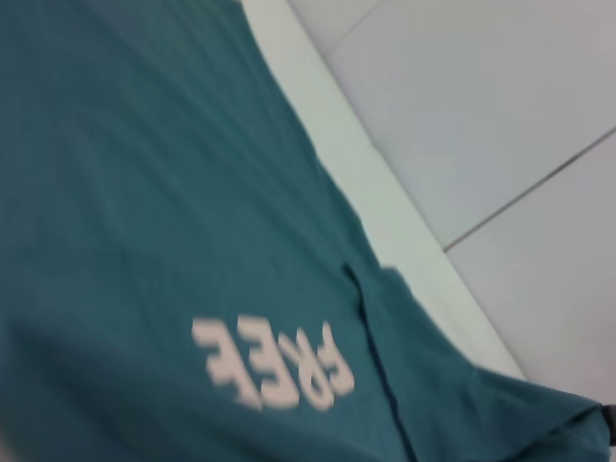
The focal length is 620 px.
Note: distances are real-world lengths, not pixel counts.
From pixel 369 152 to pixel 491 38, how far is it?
0.802ft

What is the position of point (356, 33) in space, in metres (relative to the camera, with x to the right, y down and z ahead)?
(0.079, -0.322, 1.021)

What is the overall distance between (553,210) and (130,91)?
63.0 cm

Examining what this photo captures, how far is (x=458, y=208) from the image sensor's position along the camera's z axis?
36.07 inches

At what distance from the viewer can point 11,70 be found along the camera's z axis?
1.073ft

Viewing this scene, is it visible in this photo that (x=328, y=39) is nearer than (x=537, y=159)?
No

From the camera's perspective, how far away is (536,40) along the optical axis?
88.4 centimetres

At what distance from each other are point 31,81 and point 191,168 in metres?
0.117

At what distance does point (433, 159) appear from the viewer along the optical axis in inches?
37.02

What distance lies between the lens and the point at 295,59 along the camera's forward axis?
0.870 m

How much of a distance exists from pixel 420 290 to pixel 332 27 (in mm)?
544

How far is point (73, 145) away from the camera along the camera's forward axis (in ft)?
1.087

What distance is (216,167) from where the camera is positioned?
45.3cm

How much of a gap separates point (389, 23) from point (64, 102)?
2.435ft

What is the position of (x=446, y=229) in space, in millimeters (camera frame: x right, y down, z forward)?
(203, -2, 923)

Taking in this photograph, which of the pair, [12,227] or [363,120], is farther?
[363,120]

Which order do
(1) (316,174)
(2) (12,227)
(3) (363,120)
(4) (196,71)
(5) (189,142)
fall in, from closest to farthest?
(2) (12,227) < (5) (189,142) < (4) (196,71) < (1) (316,174) < (3) (363,120)

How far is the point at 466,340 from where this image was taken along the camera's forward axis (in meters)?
0.722

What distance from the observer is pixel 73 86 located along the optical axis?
36.7cm

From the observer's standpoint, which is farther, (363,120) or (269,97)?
(363,120)

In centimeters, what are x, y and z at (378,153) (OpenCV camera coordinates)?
(10.5, -11.7, 93.8)

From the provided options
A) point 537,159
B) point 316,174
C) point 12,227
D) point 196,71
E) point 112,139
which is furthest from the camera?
point 537,159

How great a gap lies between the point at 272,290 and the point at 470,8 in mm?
690
